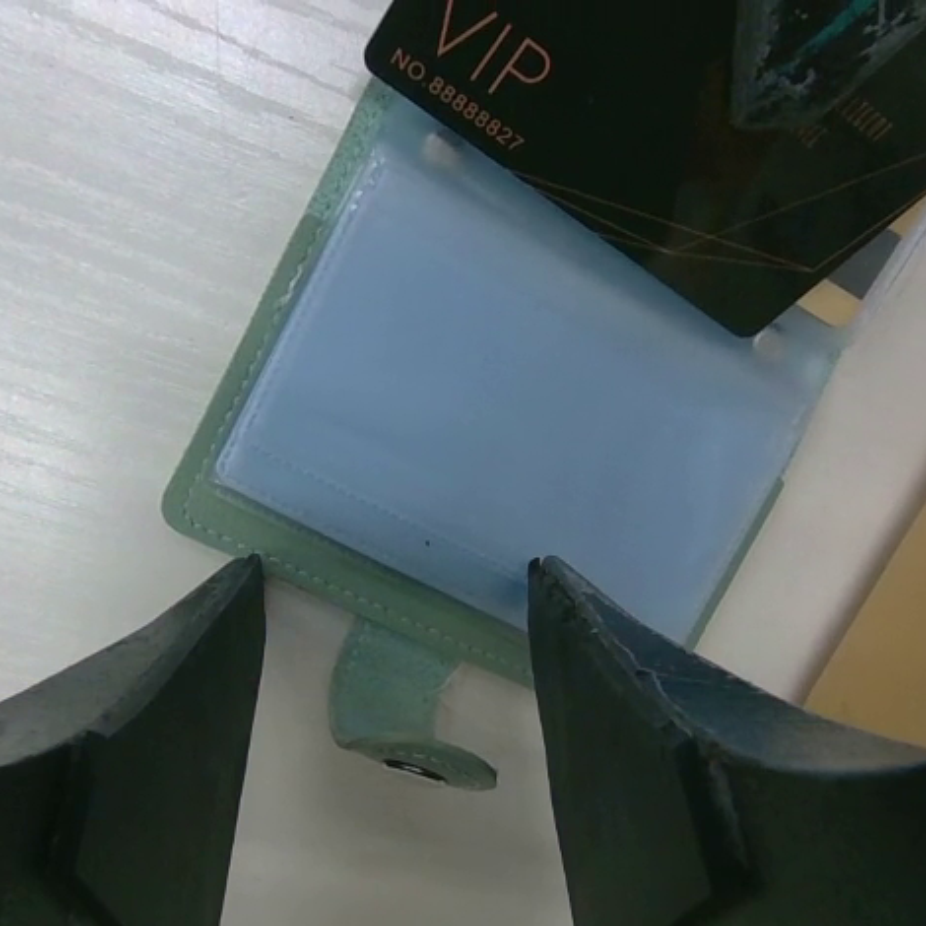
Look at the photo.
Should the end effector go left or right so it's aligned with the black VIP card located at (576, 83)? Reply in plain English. Measured against the claw, the black VIP card located at (576, 83) lies right.
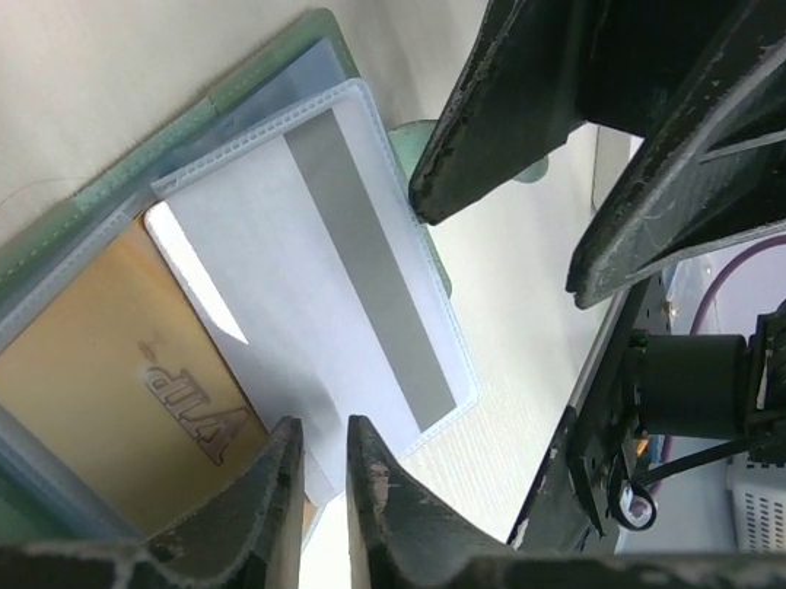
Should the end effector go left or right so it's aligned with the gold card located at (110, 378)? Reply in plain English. Measured against the claw, the gold card located at (110, 378) lies left.
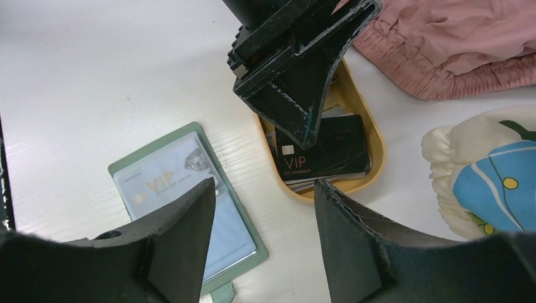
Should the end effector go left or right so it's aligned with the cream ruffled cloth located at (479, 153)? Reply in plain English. Measured against the claw, the cream ruffled cloth located at (479, 153) lies right.
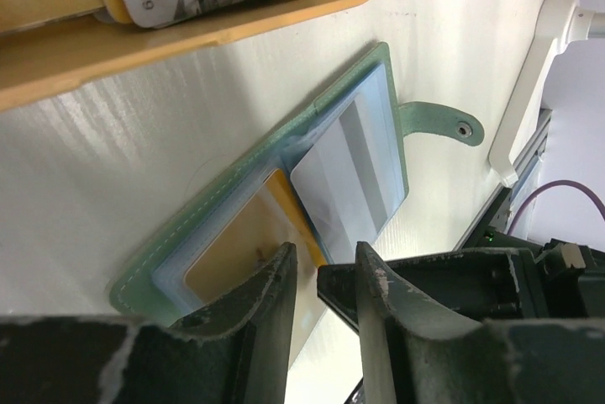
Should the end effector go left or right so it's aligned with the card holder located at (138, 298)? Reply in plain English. Measured against the claw, the card holder located at (138, 298) lies left.
